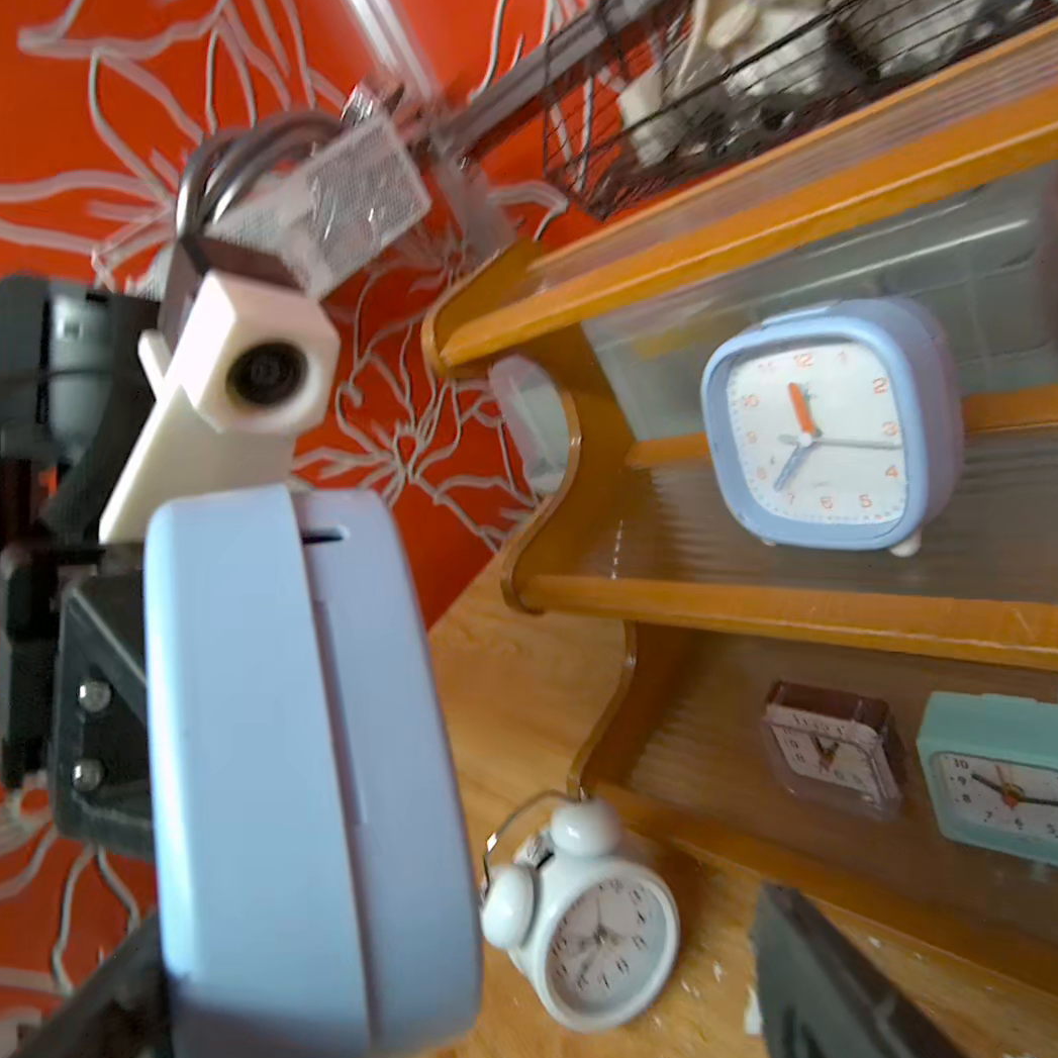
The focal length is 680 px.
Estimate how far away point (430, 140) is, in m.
0.770
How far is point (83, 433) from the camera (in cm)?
25.4
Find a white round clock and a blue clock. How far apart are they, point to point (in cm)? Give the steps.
White round clock: at (578, 911), depth ~ 33.6 cm
Blue clock: at (835, 426), depth ~ 27.4 cm
Offset across the image ~ 23.4 cm
Depth offset = 33.6 - 27.4 = 6.2 cm
Total distance = sqrt(offset across the image**2 + depth offset**2) = sqrt(23.4**2 + 6.2**2) = 24.2 cm
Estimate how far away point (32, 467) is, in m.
0.259
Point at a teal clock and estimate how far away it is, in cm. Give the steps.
Position in the image: (1010, 755)
Edge pixels: (1008, 852), (1030, 700)
Size in pixels = sqrt((1030 - 1008)**2 + (852 - 700)**2) = 154 px
Physical size ~ 6.7 cm
Depth = focal length * physical size / size in pixels = 680 * 6.7 / 154 = 29.6 cm
